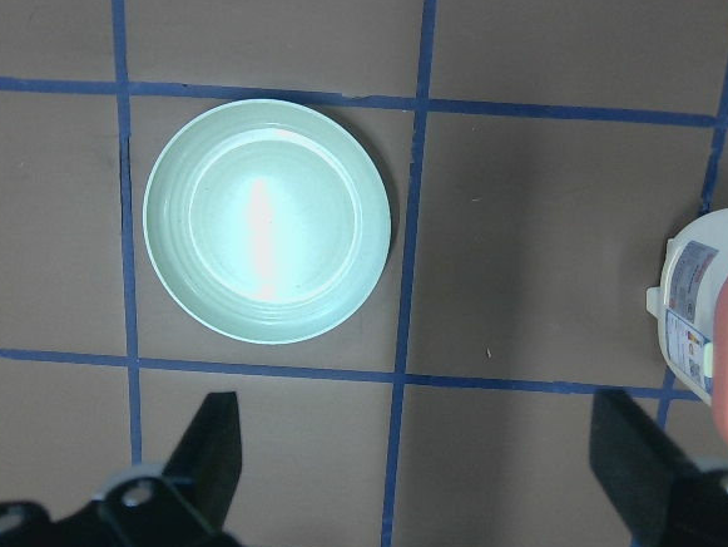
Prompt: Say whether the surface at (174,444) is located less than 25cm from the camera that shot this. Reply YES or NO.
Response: NO

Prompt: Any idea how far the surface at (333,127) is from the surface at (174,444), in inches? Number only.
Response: 12.5

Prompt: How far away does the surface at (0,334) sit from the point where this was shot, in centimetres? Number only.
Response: 51.8

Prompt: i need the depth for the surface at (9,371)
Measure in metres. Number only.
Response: 0.525

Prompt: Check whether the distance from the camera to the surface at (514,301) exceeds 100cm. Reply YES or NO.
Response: NO

